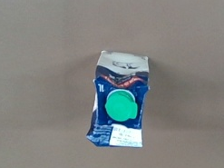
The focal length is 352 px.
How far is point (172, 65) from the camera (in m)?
0.57
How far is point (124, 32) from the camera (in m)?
0.56
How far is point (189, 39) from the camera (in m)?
0.56
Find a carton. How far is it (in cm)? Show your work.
Pixel: (119, 111)
Opposite edges: (95, 97), (143, 103)
Span in the image = √((143 − 95)² + (103 − 97)²) = 48 px
Actual span ≈ 5.4 cm
Depth = focal length × actual span ÷ span in the image = 352 × 5.4 ÷ 48 = 39.6 cm
